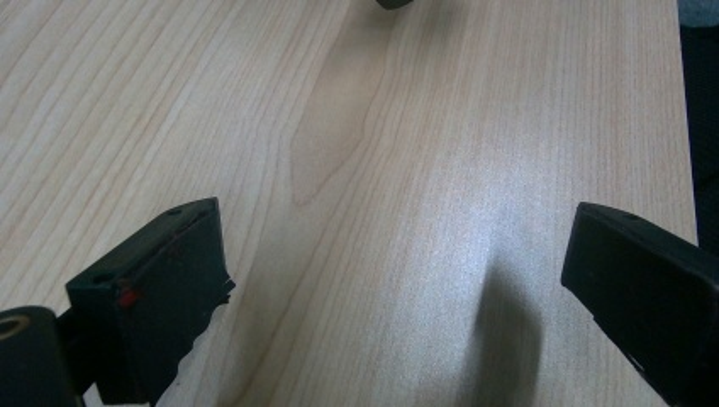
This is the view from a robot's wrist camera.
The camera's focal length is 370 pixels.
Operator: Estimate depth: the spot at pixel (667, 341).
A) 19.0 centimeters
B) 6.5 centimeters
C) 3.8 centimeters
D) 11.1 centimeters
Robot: B
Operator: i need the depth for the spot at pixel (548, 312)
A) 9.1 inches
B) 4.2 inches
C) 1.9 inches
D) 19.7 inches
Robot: B
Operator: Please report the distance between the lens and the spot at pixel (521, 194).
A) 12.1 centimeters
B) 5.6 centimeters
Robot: A
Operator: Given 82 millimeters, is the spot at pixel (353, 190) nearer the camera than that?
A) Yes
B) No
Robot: B
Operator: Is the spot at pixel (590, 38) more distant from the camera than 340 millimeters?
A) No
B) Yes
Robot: A
